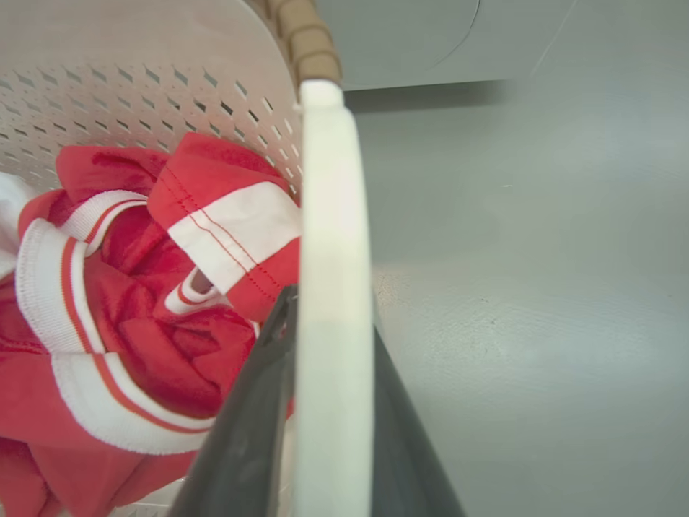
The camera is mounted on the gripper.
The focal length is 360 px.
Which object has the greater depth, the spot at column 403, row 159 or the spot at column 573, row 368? spot at column 403, row 159
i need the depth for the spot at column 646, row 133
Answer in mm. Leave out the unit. 248
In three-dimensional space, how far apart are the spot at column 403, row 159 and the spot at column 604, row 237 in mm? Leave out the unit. 146
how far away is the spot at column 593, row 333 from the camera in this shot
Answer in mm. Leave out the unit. 223
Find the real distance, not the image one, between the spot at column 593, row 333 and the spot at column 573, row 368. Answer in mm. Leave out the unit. 25
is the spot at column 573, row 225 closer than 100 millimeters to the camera Nope.
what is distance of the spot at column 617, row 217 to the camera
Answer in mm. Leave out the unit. 238
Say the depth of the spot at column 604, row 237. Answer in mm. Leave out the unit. 236
